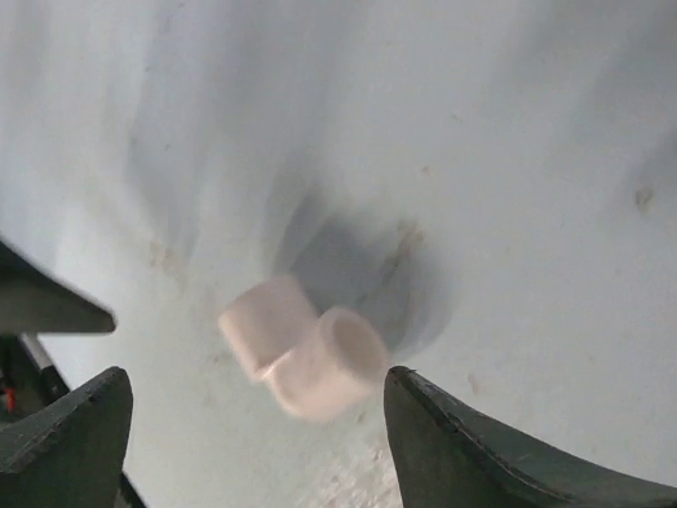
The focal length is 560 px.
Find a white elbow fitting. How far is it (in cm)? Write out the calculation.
Pixel: (315, 356)
Opposite edges: (244, 293), (362, 398)
Span in pixels = √((362 − 244)² + (398 − 293)²) = 158 px
True span ≈ 5.9 cm
Distance from the camera = focal length × true span / span in pixels = 560 × 5.9 / 158 = 20.9 cm
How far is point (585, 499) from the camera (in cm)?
6.3
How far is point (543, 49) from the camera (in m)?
0.157
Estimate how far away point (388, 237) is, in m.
0.204
